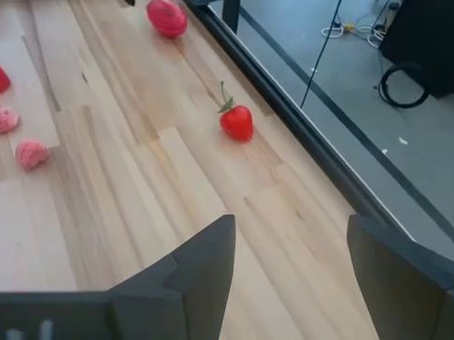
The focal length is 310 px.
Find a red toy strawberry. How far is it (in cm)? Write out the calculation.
Pixel: (236, 118)
Endpoints: (221, 125), (240, 106)
Size in pixels = √((240 - 221)² + (125 - 106)²) = 27 px
True size ≈ 3.3 cm
Distance = focal length · true size / size in pixels = 310 · 3.3 / 27 = 37.9 cm
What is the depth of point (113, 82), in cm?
39.4
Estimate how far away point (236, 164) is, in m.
0.36
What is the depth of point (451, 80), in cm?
201.2
